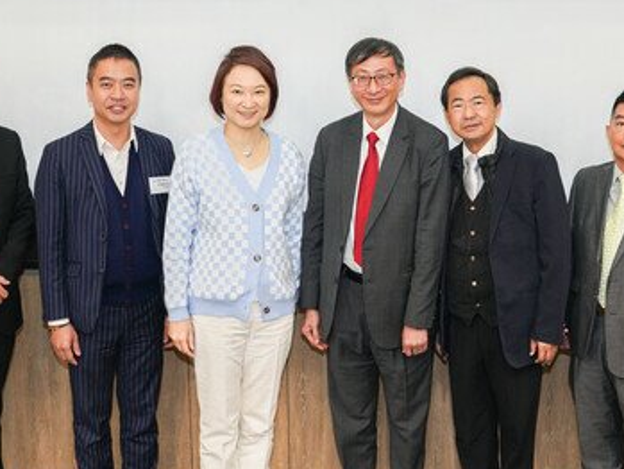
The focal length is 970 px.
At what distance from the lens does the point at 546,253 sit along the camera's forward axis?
3105mm

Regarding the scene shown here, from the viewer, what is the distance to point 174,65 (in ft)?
12.6

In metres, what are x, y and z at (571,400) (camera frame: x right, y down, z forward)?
(1.04, 0.66, 3.80)

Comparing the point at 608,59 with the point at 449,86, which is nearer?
the point at 449,86

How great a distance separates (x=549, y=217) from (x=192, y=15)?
164cm

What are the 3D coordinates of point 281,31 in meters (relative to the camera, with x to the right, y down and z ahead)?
(-0.11, -0.80, 3.79)

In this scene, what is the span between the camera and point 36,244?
3462 millimetres

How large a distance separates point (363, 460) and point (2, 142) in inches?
65.2

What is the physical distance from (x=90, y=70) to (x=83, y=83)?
679mm

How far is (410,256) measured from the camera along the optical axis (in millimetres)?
3185

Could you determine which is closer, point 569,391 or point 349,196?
point 349,196

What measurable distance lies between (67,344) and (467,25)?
189cm

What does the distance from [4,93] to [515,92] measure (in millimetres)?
2022

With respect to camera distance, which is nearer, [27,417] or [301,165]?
[301,165]

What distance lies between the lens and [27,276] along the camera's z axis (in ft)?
12.7

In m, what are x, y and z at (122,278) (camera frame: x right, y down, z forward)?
(-0.64, 0.15, 3.37)

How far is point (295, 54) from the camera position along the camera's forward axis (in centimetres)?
379

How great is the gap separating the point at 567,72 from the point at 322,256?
1262 millimetres

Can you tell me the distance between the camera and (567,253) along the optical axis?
3.10 metres

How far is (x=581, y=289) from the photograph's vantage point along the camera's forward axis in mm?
3227

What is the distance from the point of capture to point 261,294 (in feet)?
10.7
